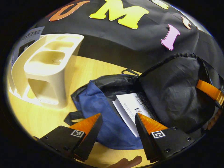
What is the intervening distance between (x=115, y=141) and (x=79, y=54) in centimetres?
54.4

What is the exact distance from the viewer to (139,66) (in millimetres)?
563

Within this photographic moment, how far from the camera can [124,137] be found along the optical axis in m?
0.152

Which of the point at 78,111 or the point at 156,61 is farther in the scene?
the point at 156,61

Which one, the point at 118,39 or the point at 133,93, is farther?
the point at 118,39

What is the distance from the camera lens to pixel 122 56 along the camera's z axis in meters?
0.491

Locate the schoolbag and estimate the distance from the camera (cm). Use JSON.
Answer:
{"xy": [103, 116], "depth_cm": 18.5}

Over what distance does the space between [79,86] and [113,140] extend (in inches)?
9.43

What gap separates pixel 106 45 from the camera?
0.421 m

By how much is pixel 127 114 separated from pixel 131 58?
45.4cm

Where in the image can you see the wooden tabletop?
[40, 116]

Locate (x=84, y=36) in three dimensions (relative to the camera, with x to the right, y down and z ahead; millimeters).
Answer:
(-182, -332, 353)

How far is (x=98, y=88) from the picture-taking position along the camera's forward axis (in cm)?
23.4

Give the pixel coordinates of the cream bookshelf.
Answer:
(47, 67)

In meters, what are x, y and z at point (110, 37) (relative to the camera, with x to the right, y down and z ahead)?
(-0.017, -0.335, 0.382)

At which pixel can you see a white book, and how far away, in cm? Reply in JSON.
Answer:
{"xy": [129, 107], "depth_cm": 21.5}

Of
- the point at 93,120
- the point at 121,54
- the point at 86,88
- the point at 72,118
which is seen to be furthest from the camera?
the point at 121,54

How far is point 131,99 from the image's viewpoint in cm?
24.3

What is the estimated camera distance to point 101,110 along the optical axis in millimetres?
194

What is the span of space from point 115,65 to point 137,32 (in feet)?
1.074

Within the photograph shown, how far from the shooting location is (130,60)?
20.57 inches
